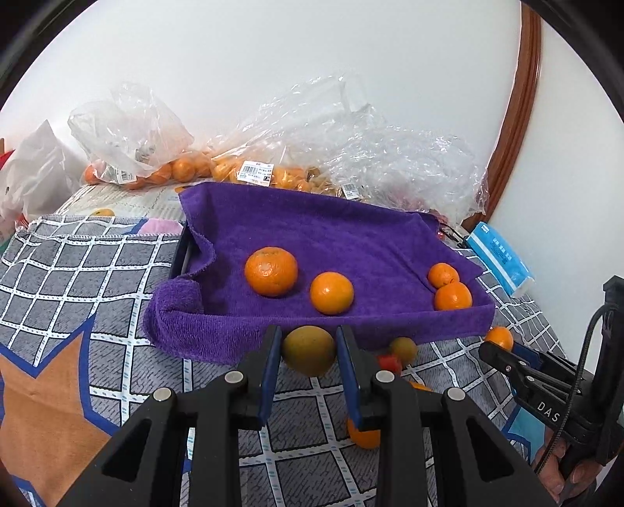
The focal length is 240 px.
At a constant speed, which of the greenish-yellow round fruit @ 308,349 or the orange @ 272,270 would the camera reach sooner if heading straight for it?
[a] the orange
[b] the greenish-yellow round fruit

b

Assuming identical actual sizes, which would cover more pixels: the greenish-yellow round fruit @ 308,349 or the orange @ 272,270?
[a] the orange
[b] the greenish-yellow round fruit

b

